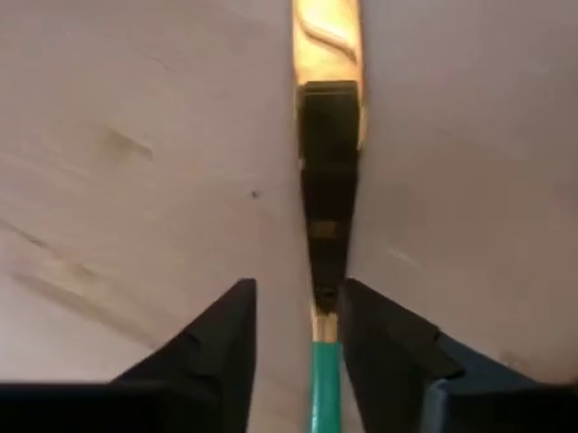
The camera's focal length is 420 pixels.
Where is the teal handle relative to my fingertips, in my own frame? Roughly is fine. right 1 centimetre; down 5 centimetres; forward 1 centimetre
